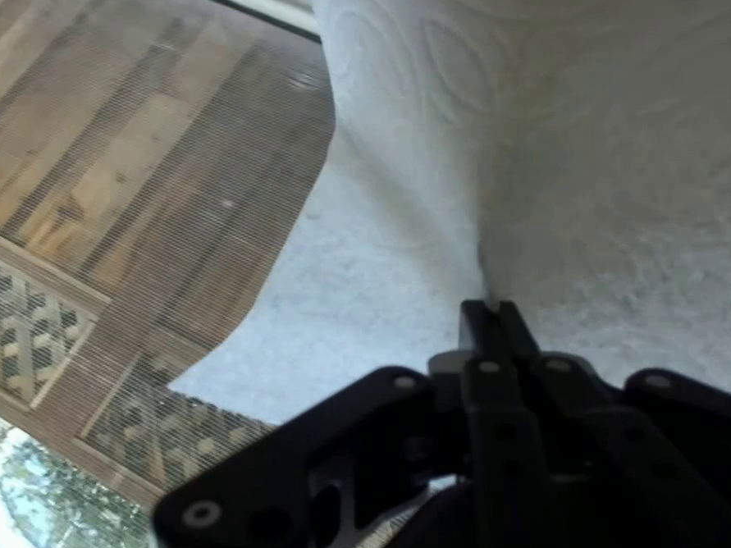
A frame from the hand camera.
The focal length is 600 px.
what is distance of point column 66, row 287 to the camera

From the viewpoint of this photo, point column 66, row 287 is 1.7 m away.

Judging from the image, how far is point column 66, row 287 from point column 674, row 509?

The distance separating point column 66, row 287 and point column 674, row 509 is roughly 1.9 m.

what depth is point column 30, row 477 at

In camera coordinates, point column 30, row 477 has a depth of 1.6 m.

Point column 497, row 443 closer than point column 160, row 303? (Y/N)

Y

